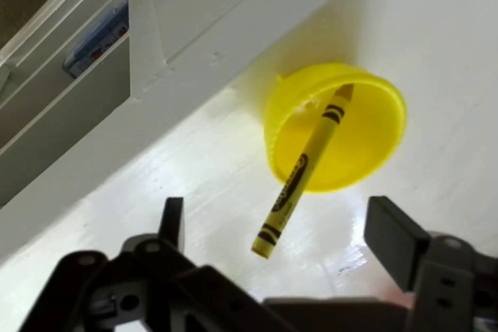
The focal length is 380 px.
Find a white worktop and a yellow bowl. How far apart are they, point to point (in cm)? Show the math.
White worktop: pixel (203, 170), depth: about 20.3 cm
Yellow bowl: pixel (366, 138), depth: about 17.3 cm
Gap in the image plane: about 7.5 cm
Depth gap = 20.3 - 17.3 = 3.0 cm
Distance = sqrt(gap in the image plane^2 + depth gap^2) = sqrt(7.5^2 + 3.0^2) = 8.1 cm
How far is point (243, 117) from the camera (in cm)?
18.5
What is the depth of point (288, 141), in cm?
17.5
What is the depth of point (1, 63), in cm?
109.3
